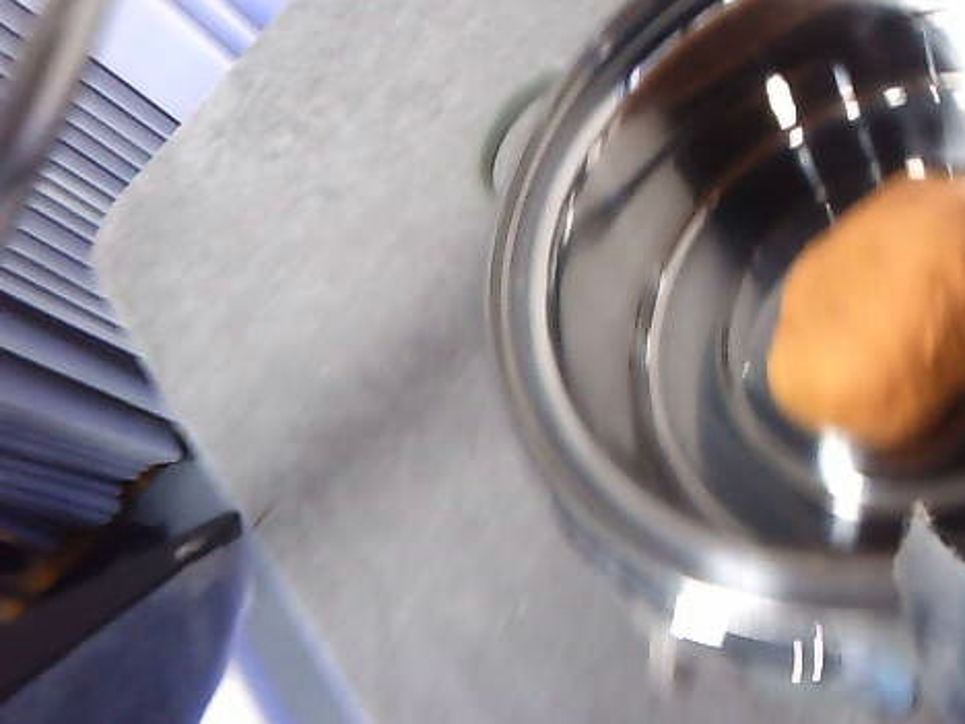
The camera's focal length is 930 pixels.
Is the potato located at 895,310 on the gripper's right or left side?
right
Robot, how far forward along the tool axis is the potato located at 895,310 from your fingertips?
around 147 mm
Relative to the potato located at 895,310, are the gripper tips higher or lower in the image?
lower
